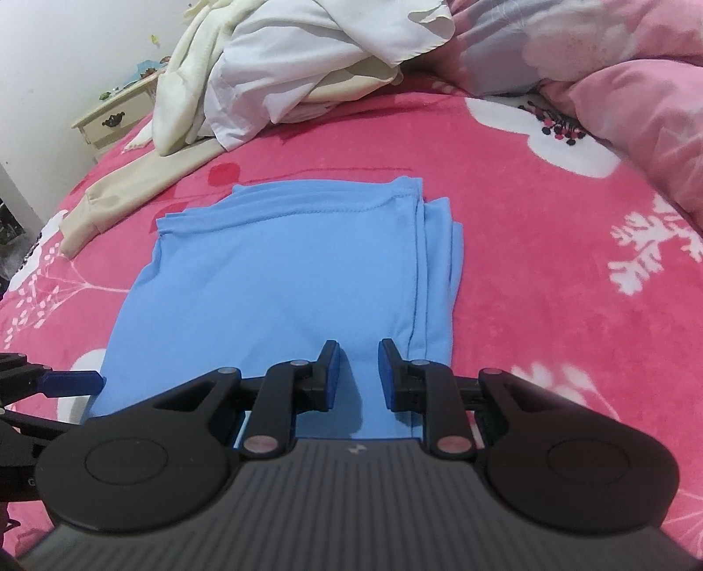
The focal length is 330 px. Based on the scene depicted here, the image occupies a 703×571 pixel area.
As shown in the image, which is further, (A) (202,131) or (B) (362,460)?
(A) (202,131)

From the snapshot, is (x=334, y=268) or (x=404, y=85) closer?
(x=334, y=268)

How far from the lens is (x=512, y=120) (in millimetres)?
272

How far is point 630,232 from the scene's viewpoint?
158mm

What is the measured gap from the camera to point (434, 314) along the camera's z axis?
149mm

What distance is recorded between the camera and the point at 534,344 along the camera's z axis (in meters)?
0.132

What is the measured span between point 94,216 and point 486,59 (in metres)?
0.482

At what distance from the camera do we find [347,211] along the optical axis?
0.196 m

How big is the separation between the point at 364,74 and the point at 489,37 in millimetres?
142

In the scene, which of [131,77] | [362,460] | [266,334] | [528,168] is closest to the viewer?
[362,460]

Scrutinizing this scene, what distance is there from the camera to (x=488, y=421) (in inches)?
2.91

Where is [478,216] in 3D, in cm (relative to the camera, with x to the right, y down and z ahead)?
(7.6, -4.2, 19.6)

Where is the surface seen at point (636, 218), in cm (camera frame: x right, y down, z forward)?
(19.5, -4.6, 16.5)

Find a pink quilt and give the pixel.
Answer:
[637, 88]

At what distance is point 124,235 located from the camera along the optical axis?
0.281 meters

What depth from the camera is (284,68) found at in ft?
0.912

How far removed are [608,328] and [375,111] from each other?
0.313 metres

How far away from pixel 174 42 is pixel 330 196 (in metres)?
1.413
